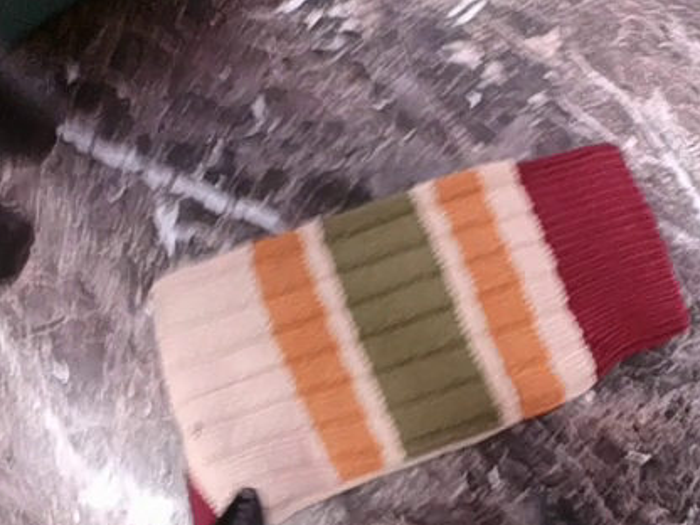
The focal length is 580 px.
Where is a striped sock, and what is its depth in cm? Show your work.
Pixel: (357, 345)
Opposite edges: (366, 206), (451, 447)
Apparent size = sqrt((451 - 366)**2 + (447 - 206)**2) = 256 px
True size ~ 8.0 cm
Depth = focal length * true size / apparent size = 580 * 8.0 / 256 = 18.1 cm
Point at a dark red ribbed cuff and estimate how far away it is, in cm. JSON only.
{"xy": [596, 219], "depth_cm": 17.7}
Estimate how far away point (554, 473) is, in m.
0.177
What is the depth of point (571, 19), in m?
0.215
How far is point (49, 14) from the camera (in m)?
0.212
